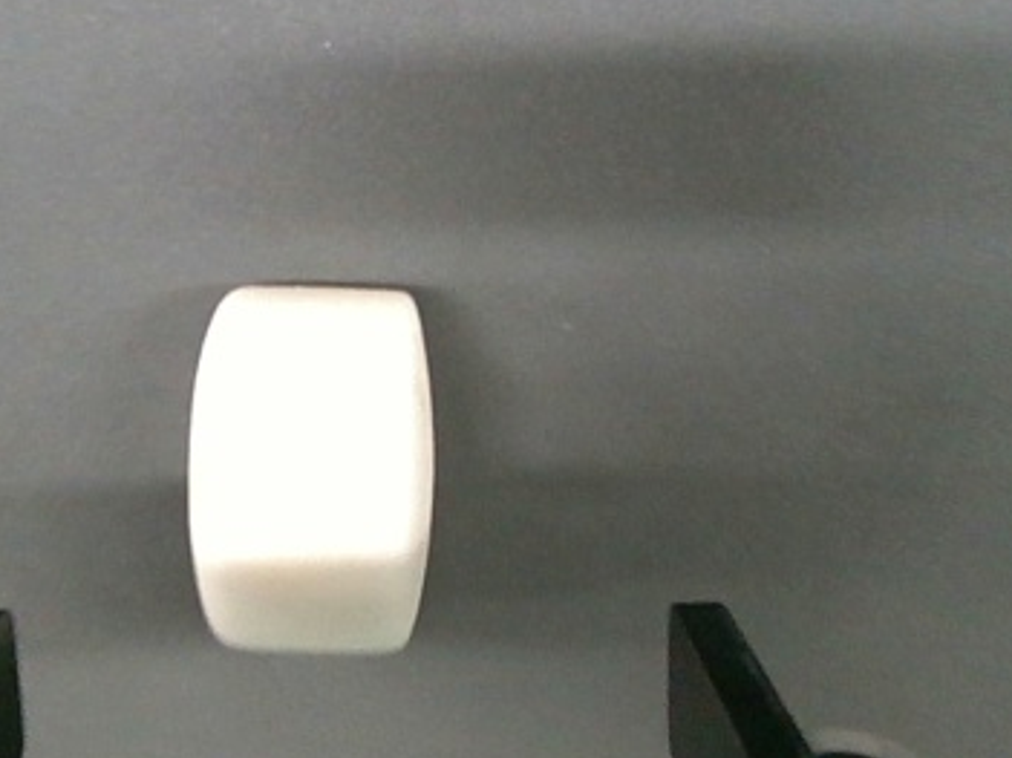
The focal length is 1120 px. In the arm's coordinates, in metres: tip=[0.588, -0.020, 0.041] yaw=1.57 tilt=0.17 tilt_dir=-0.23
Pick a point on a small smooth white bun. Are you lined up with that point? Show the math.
Small smooth white bun: at (315, 468)
Where the gripper would land: (355, 635)
Gap right in the image: about -0.005 m
Gap up in the image: about 0.028 m
Image right, in the arm's axes = (cos(yaw), sin(yaw)) = (cos(1.57), sin(1.57)) = (0.001, 1.000)
Image up, in the arm's axes = (-sin(yaw), cos(yaw)) = (-1.000, 0.001)
Move = gap right * image right + gap up * image up = -0.005 * (0.001, 1.000) + 0.028 * (-1.000, 0.001) = (-0.028, -0.005) m
Goal = tip + move = (0.588, -0.020) + (-0.028, -0.005) = (0.560, -0.025) m
Length of the move = sqrt((-0.028)^2 + (-0.005)^2) = 0.028 m
Lined up (within 0.02 m)? 0.028 >= 0.02, so no
